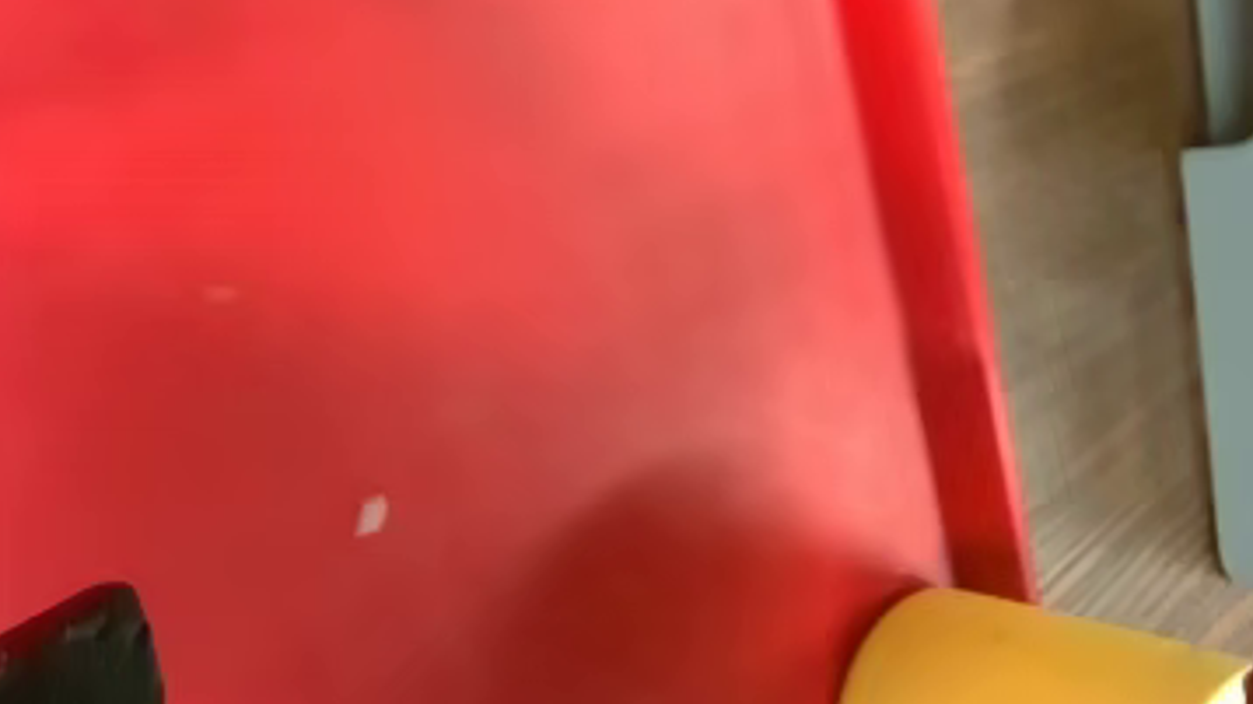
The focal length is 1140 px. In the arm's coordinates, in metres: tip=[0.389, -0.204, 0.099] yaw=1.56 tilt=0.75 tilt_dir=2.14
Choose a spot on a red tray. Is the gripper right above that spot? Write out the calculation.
Red tray: pixel (274, 148)
Going straight down, the gripper lands at: (284, 408)
Offset right in the picture ≈ -0.001 m
Offset up in the picture ≈ 0.042 m
Picture right, in the arm's axes = (cos(yaw), sin(yaw)) = (cos(1.56), sin(1.56)) = (0.011, 1.000)
Picture up, in the arm's axes = (-sin(yaw), cos(yaw)) = (-1.000, 0.011)
Move = offset right · picture right + offset up · picture up = -0.001 · (0.011, 1.000) + 0.042 · (-1.000, 0.011) = (-0.042, -0.001) m
New position = tip + move = (0.389, -0.204) + (-0.042, -0.001) = (0.347, -0.205) m
Distance to move = √((-0.042)² + (-0.001)²) = 0.042 m
Lined up (within 0.02 m)? 0.042 ≥ 0.02, so no
